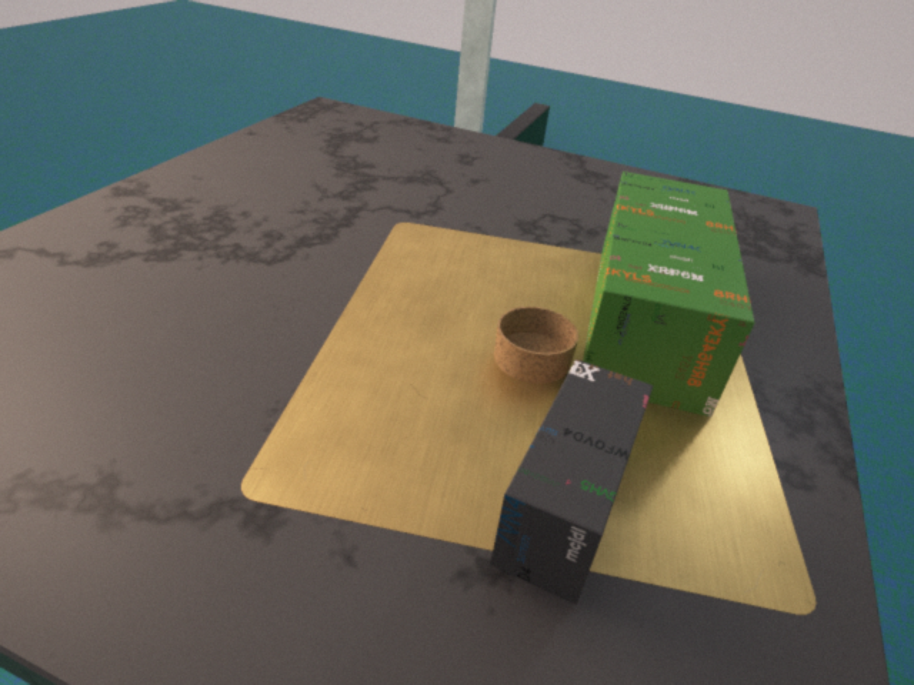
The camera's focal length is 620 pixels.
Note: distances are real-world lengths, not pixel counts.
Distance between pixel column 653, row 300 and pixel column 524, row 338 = 124 millimeters
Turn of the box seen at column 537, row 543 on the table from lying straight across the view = 65 deg
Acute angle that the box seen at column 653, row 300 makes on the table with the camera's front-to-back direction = 12 deg
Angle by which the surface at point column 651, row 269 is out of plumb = 90 deg
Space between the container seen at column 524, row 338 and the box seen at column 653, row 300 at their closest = 8 millimeters
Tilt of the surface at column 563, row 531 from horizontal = 90 deg
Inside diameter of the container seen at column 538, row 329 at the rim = 60 millimeters
